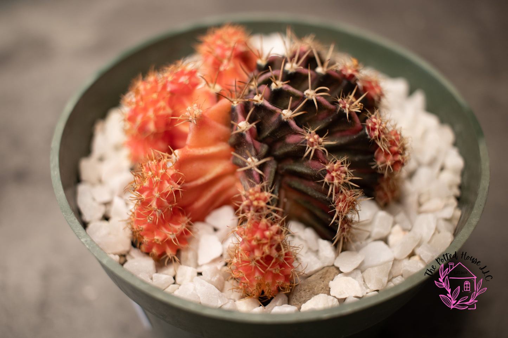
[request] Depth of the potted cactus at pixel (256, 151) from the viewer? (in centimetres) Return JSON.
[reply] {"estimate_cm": 14.0}
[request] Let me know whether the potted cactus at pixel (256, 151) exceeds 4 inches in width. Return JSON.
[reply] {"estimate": false}
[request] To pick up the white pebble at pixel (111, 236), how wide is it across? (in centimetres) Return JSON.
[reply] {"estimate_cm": 0.8}
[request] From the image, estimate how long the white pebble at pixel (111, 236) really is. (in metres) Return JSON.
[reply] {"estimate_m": 0.012}
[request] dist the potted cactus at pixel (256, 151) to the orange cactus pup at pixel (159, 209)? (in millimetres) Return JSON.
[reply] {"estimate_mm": 26}
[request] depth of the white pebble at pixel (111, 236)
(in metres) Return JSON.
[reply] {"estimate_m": 0.153}
